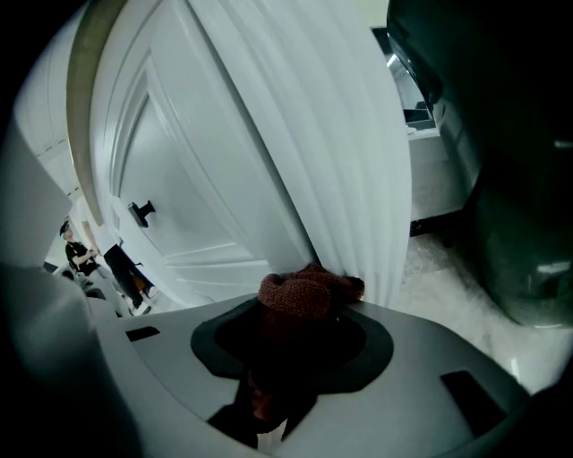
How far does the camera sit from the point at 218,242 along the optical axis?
0.099m

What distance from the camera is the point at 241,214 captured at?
0.075 metres

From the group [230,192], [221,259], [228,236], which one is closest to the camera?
[230,192]

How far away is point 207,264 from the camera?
126 millimetres

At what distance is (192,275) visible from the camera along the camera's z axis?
15.3cm

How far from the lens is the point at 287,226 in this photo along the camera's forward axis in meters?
0.070

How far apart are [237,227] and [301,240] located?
0.041 metres

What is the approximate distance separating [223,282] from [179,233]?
0.233 ft

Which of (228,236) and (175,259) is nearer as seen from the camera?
(228,236)

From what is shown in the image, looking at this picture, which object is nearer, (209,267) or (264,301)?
(264,301)

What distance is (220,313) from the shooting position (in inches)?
2.61

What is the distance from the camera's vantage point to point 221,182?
0.217ft

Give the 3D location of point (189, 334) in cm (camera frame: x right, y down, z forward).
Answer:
(-4.8, 5.1, 4.6)

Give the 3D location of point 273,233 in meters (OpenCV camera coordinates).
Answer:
(-0.009, 0.003, 0.075)

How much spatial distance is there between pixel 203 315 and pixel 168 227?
0.353 ft

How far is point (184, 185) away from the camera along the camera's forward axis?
0.077 metres

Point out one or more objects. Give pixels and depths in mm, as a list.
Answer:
- cloth [304, 292]: 75 mm

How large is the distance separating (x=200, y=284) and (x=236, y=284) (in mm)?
74
